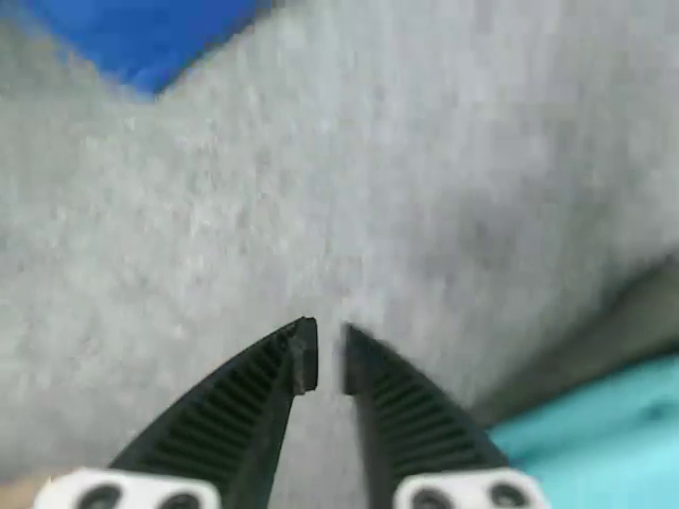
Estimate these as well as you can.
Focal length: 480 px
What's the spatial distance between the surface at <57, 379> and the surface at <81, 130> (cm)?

~10.6 centimeters

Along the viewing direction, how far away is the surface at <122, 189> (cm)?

~18.9 centimeters

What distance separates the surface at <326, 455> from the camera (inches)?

~9.0 inches

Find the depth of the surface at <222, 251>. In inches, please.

~7.8 inches

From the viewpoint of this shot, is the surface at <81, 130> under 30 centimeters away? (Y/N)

Y

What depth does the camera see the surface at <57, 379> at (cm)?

~20.6 centimeters

